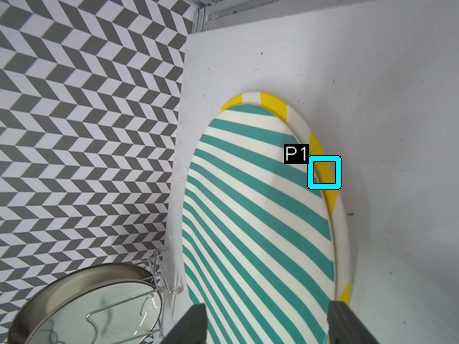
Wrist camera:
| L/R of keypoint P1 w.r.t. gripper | right |
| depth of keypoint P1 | 12.2 centimetres |
